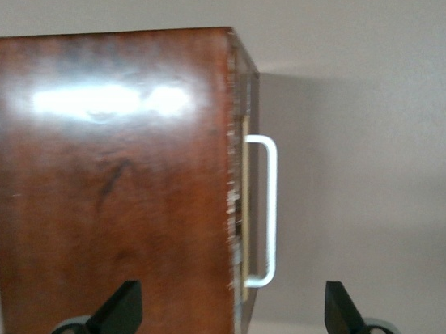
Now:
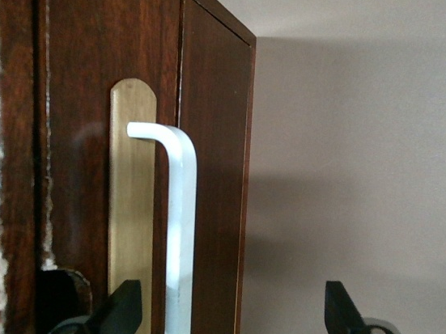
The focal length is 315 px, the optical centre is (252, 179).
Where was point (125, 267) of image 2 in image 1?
[245, 203]
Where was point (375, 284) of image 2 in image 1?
[336, 210]
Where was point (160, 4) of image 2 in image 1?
[244, 75]
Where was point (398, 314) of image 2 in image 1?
[348, 224]
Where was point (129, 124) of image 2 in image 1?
[245, 136]
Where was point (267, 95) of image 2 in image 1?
[267, 108]
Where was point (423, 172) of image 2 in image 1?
[356, 148]
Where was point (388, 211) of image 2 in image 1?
[340, 170]
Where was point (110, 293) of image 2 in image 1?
on the gripper
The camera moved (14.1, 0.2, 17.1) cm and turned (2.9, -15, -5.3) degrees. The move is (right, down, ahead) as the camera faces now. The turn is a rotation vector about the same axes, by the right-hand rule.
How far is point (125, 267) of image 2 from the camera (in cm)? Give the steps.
Same point in image 1: (245, 203)
Lens distortion: small
With the camera's turn undone = (245, 203) rotated by (-2.9, 15, 5.3) degrees = (326, 223)
Shift in x = 326 - 125 = 201 px
Pixels from centre = 326 - 252 = 74 px
Depth = (focal length * move right - pixels from centre * move ahead) / shift = (315 * 14.1 - 74 * 17.1) / 201 = (4441.5 - 1265.4) / 201 = 3176.1 / 201 = 15.8 cm
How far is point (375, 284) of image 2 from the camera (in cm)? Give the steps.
Same point in image 1: (336, 210)
Lens distortion: small
With the camera's turn undone = (336, 210) rotated by (-2.9, 15, 5.3) degrees = (430, 243)
Shift in x = 430 - 375 = 55 px
Pixels from centre = 430 - 252 = 178 px
Depth = (focal length * move right - pixels from centre * move ahead) / shift = (315 * 14.1 - 178 * 17.1) / 55 = (4441.5 - 3043.8) / 55 = 1397.7 / 55 = 25.4 cm
